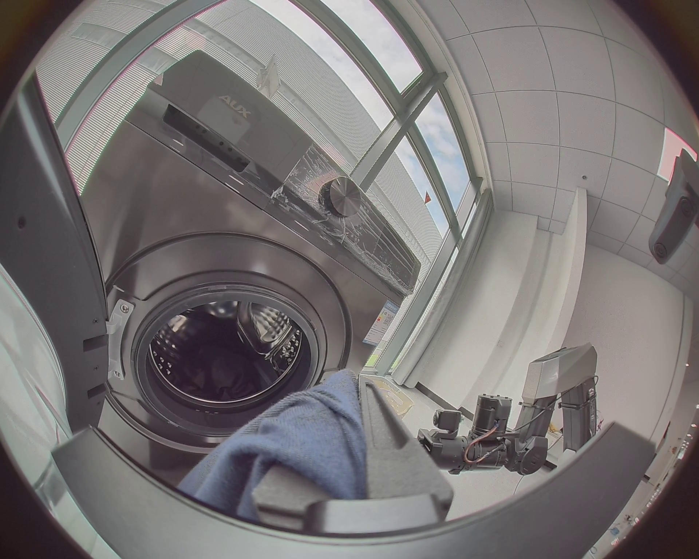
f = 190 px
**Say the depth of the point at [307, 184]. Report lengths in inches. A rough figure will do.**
about 9 in

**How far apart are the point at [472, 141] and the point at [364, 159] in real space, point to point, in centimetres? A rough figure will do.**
about 163 cm

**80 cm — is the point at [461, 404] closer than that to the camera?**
nope

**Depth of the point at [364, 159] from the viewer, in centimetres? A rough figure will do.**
about 109 cm

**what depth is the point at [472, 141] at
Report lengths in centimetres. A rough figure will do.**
about 162 cm

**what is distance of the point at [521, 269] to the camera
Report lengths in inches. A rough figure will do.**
about 77 in

